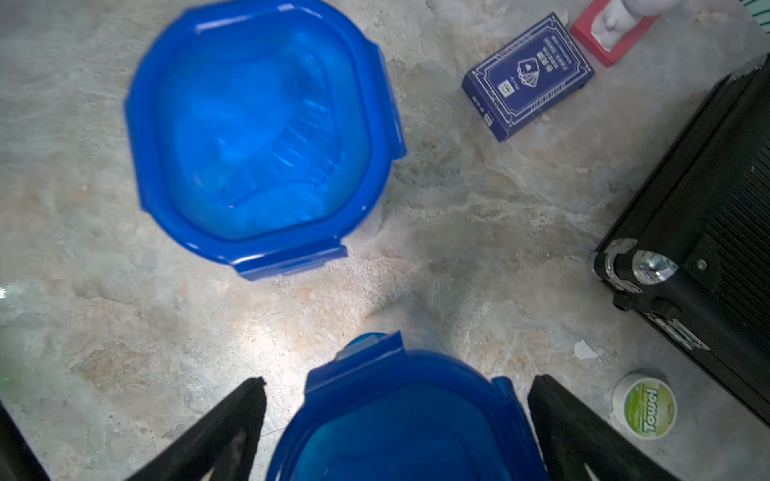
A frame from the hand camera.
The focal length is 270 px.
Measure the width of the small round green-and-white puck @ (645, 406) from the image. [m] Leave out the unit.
0.05

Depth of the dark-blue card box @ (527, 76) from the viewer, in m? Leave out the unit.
0.22

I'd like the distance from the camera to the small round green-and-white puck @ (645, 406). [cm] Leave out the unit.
22

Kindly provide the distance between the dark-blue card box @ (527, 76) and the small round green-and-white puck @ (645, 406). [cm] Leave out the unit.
27

